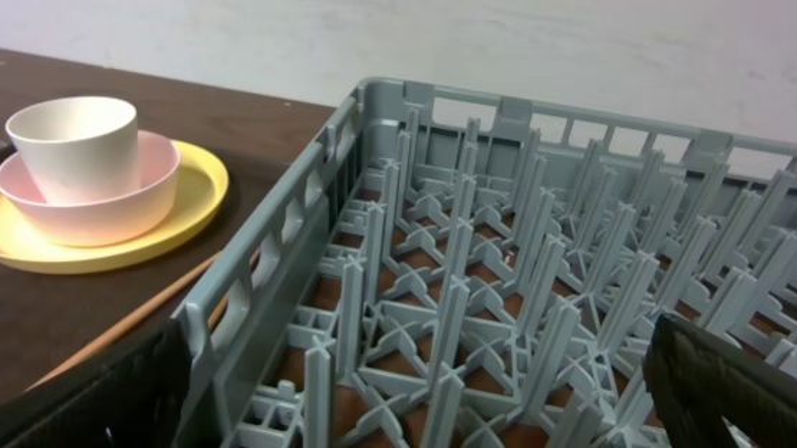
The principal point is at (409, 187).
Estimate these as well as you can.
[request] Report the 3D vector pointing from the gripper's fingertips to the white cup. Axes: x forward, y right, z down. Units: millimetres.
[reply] 214, -214, -47
